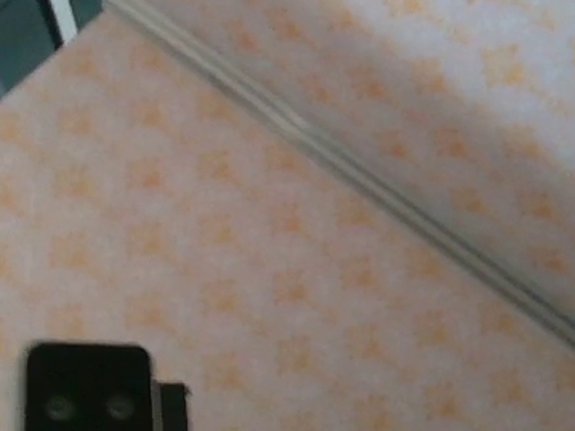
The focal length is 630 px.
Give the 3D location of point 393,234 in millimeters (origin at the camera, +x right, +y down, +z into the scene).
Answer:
(147, 27, 867)

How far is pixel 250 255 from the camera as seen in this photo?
0.83 metres

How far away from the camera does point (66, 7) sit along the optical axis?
8.862 ft

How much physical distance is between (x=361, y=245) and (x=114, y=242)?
32.6 centimetres

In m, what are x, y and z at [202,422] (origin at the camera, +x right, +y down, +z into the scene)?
(-0.102, 0.248, 0.737)

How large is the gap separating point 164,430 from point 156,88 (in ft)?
2.52

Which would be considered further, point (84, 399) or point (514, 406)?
point (514, 406)

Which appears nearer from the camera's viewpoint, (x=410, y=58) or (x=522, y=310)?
(x=410, y=58)

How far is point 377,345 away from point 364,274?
0.10 metres

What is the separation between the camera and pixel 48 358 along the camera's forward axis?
0.622 feet

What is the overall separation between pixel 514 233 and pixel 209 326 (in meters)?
0.41

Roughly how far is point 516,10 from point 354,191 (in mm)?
371

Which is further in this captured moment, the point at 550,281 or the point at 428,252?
the point at 428,252

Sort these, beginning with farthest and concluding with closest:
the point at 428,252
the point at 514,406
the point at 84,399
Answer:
the point at 428,252 → the point at 514,406 → the point at 84,399

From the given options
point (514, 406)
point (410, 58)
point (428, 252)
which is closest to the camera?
point (410, 58)

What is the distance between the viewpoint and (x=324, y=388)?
2.532 feet

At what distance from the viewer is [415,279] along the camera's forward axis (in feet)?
2.77

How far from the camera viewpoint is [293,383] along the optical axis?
2.526 feet

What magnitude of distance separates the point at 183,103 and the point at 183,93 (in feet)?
0.05

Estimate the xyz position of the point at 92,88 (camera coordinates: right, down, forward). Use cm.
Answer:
(-27.2, -17.5, 89.8)

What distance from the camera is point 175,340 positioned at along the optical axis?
77.3cm

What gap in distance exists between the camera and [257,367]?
30.37 inches

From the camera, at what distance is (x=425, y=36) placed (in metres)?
0.65
